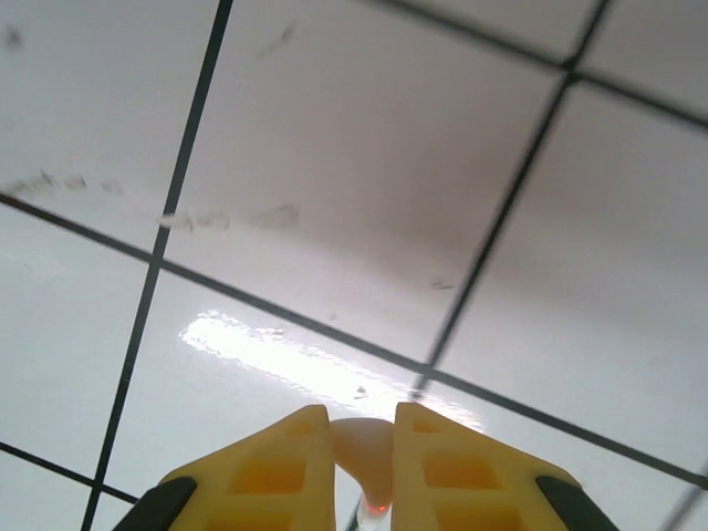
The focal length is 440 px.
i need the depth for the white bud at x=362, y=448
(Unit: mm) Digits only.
92
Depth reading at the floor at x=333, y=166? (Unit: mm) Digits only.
135
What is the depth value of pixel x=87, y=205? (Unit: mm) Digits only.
146
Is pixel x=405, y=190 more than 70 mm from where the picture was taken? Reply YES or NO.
YES
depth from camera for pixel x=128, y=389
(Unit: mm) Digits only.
162
